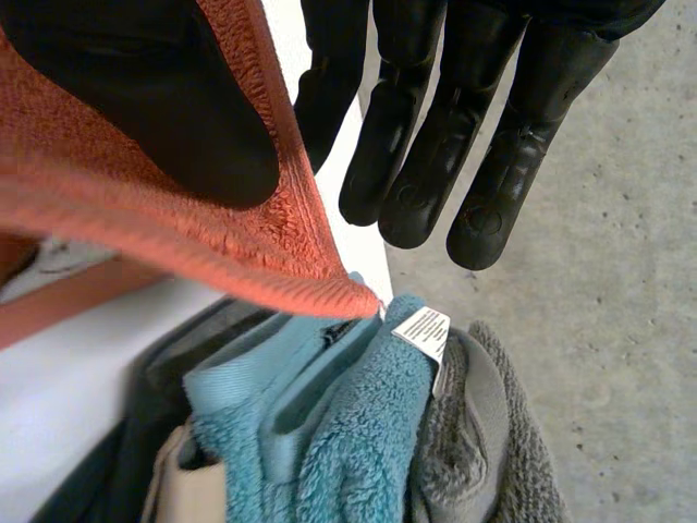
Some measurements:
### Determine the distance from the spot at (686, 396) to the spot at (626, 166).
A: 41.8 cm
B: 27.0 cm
B

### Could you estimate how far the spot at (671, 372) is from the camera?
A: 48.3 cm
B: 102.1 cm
A

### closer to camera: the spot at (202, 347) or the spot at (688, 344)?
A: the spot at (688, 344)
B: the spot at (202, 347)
B

